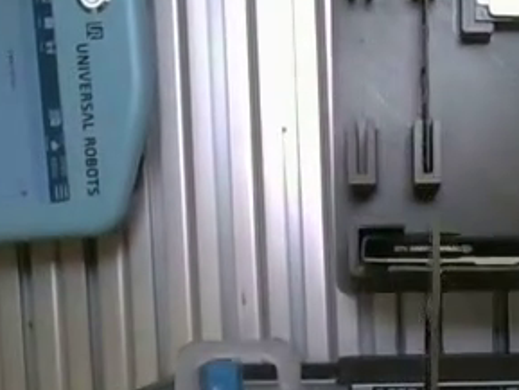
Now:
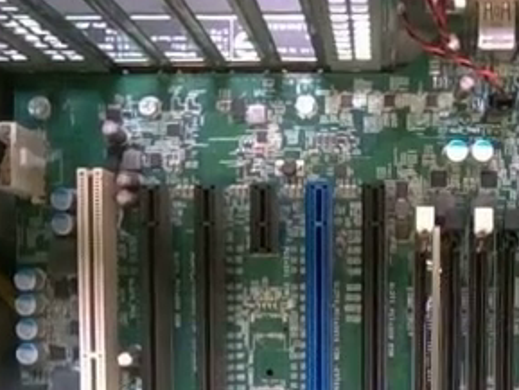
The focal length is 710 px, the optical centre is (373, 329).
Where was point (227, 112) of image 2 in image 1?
out of view
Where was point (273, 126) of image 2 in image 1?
out of view
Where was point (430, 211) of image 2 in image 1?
out of view
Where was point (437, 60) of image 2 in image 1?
out of view
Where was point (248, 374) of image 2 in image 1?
out of view
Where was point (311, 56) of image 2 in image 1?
out of view
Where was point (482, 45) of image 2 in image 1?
out of view
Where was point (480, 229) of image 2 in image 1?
out of view
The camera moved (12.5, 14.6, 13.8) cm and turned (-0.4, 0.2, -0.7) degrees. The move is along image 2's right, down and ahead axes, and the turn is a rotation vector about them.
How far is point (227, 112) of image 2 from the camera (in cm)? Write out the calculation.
In image 1: out of view, so can't triangulate
Depth ≈ 26.4 cm
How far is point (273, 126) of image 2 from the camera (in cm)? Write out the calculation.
In image 1: out of view, so can't triangulate
Depth ≈ 26.4 cm
